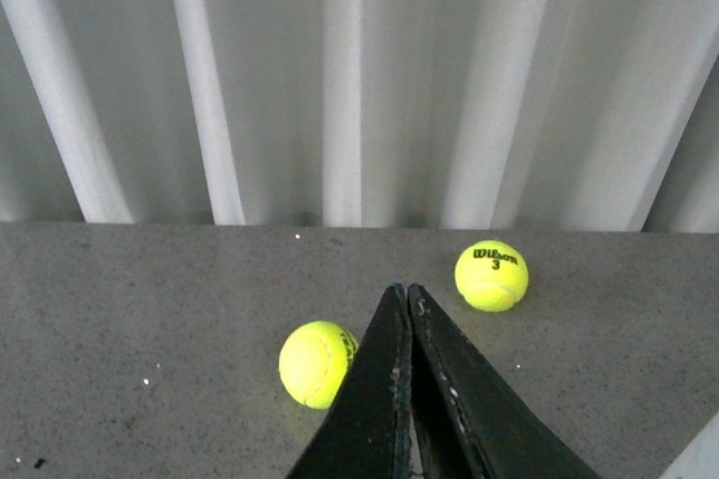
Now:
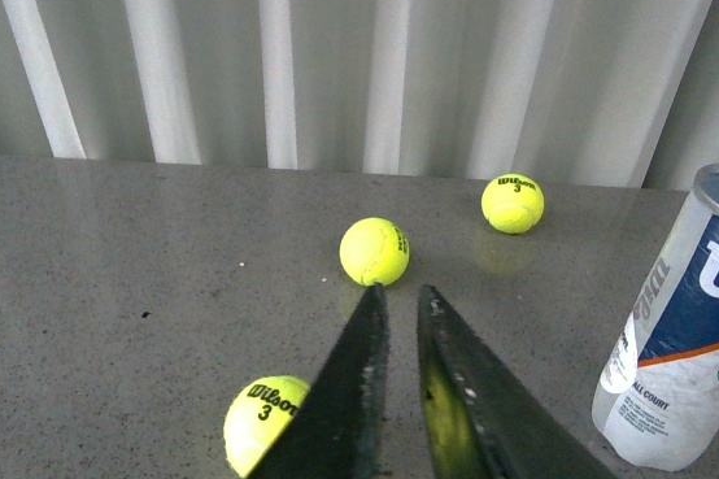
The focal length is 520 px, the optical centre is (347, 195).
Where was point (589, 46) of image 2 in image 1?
[582, 79]
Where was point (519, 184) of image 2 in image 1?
[498, 259]
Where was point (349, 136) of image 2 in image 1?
[304, 185]
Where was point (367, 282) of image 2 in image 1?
[312, 406]
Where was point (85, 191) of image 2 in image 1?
out of view
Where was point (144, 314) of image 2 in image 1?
[38, 463]
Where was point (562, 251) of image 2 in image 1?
[549, 332]
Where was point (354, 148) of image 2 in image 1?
[311, 198]
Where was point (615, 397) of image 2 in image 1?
out of view
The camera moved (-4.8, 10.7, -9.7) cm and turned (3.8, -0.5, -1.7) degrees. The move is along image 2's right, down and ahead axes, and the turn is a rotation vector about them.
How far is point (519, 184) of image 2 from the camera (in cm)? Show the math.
Same point in image 1: (498, 259)
Lens distortion: small
With the camera's turn undone = (498, 259) rotated by (-3.8, 0.5, 1.7) degrees = (502, 299)
Shift in y = 299 - 184 = 115 px
Pixels from centre = 299 - 195 = 104 px
Depth = (focal length · move down - pixels from centre · move ahead) / shift = (520 · 10.7 - 104 · (-9.7)) / 115 = (5564 - (-1008.8)) / 115 = 6572.8 / 115 = 57.2 cm
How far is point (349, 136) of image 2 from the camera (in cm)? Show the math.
Same point in image 1: (304, 185)
Lens distortion: small
With the camera's turn undone = (304, 185) rotated by (-3.8, 0.5, 1.7) degrees = (308, 218)
Shift in y = 218 - 136 = 82 px
Pixels from centre = 218 - 195 = 23 px
Depth = (focal length · move down - pixels from centre · move ahead) / shift = (520 · 10.7 - 23 · (-9.7)) / 82 = (5564 - (-223.1)) / 82 = 5787.1 / 82 = 70.6 cm
